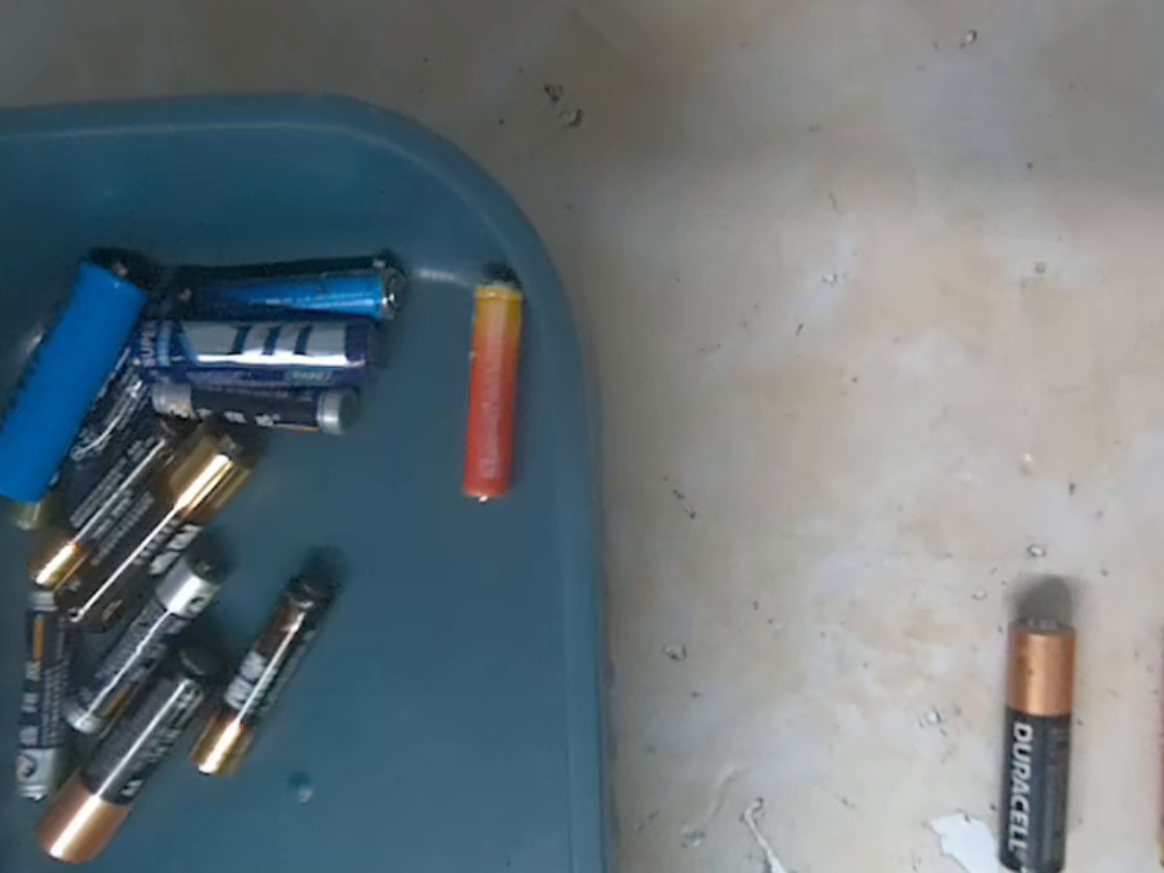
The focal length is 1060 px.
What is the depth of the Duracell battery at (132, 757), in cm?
23.3
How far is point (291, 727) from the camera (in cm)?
24.5
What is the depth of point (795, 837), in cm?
23.5
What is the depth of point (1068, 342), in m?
0.22
